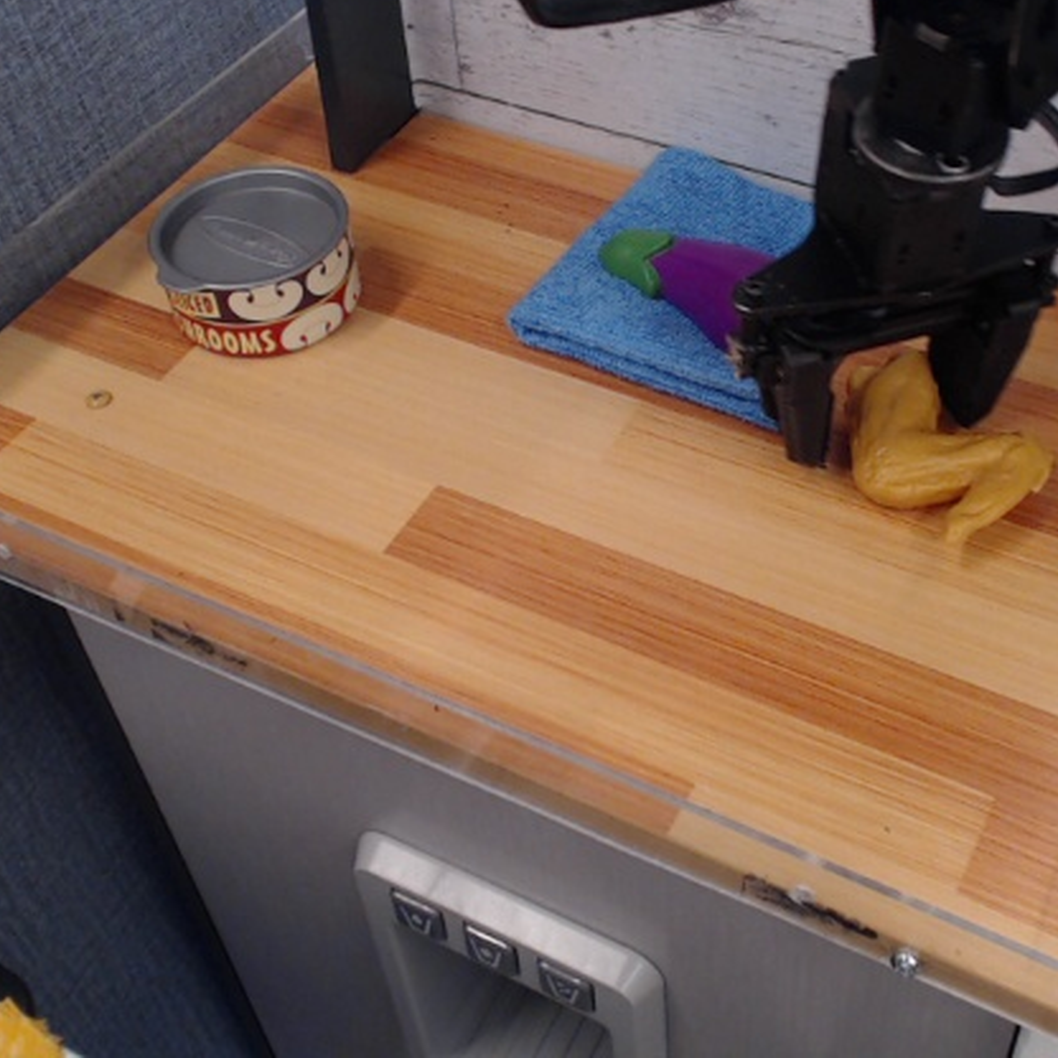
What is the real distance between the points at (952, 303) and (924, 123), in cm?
7.5
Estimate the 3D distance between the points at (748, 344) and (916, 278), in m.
0.050
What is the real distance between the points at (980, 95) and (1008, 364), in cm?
10.9
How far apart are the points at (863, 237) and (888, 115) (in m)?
0.041
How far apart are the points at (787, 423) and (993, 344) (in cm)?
6.6
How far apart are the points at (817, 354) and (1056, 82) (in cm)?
9.5
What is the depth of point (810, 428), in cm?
45.1
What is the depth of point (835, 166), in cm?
43.0
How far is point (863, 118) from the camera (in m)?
0.400
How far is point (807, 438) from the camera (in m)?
0.455
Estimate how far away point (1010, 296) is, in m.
0.445
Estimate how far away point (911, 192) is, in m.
0.398
